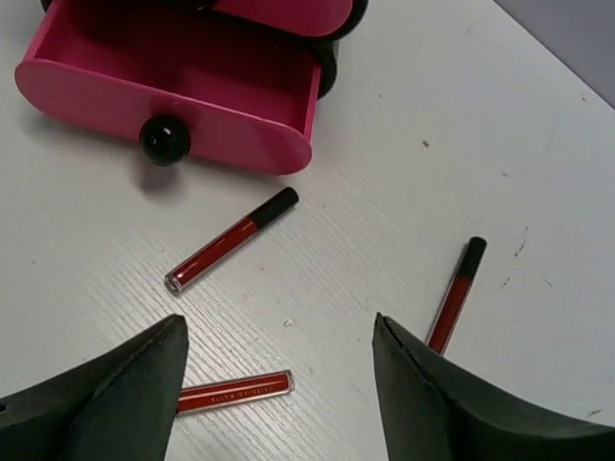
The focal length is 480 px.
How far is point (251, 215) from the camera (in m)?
0.309
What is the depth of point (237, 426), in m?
0.264
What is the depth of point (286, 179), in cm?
33.6
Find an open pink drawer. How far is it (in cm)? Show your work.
Position in the image: (93, 104)
Edge pixels: (32, 40), (311, 126)
Span in the image = √((311 − 32)² + (126 − 40)²) = 292 px
Physical span ≈ 17.1 cm
Depth = focal length × physical span ÷ span in the image = 480 × 17.1 ÷ 292 = 28.1 cm
